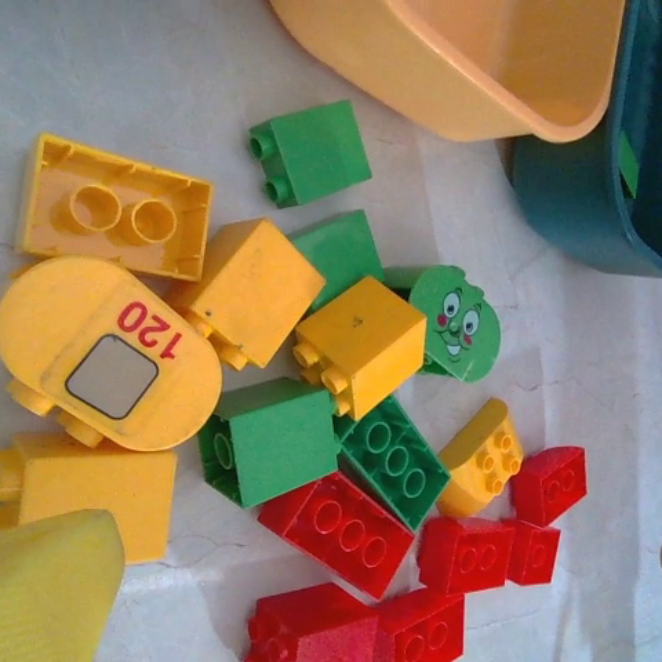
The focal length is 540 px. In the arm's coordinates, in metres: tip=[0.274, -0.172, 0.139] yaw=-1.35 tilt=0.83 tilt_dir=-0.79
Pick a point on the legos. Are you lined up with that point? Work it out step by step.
Legos: at (360, 338)
Spot straight below the gripper: (180, 442)
Error right in the image ≈ 0.064 m
Error up in the image ≈ 0.028 m
Image right, in the arm's axes = (cos(yaw), sin(yaw)) = (cos(-1.35), sin(-1.35)) = (0.219, -0.976)
Image up, in the arm's axes = (-sin(yaw), cos(yaw)) = (0.976, 0.219)
Move = error right × image right + error up × image up = 0.064 × (0.219, -0.976) + 0.028 × (0.976, 0.219) = (0.041, -0.056) m
Goal = tip + move = (0.274, -0.172) + (0.041, -0.056) = (0.315, -0.228) m
Distance to move = √(0.041² + (-0.056)²) = 0.069 m
Lined up (within 0.02 m)? 0.069 ≥ 0.02, so no
